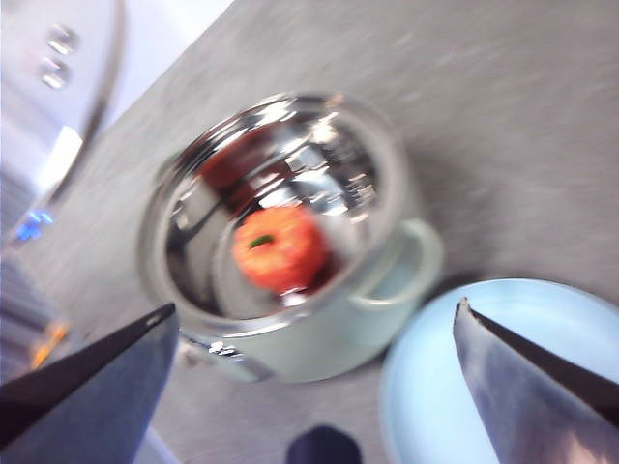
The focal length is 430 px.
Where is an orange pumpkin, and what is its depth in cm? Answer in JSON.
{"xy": [281, 246], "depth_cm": 36.1}
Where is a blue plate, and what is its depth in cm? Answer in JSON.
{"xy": [455, 388], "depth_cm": 35.2}
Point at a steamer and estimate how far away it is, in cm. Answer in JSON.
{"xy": [291, 349], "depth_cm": 31.3}
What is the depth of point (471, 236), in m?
0.415
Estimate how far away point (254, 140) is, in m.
0.431
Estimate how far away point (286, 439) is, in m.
0.384
